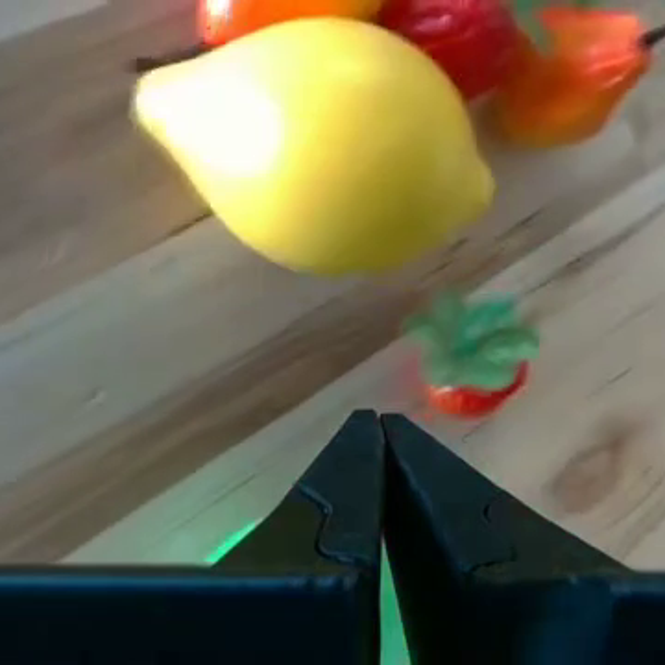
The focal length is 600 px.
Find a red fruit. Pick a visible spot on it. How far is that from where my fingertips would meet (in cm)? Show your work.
Where the fingertips would meet: at (373, 442), depth ≈ 11.0 cm
Red fruit: at (459, 399), depth ≈ 13.5 cm
Ahead = object depth - fingertip depth = 13.5 - 11.0 = 2.5 cm
Right of the fingertips ≈ 2.2 cm
Down from the fingertips ≈ -0.5 cm
Total distance = sqrt(ahead^2 + right^2 + down^2) = sqrt(2.5^2 + 2.2^2 + (-0.5)^2) = 3.4 cm
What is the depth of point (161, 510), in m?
0.120
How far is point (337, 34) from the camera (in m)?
0.092
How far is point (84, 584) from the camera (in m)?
0.034
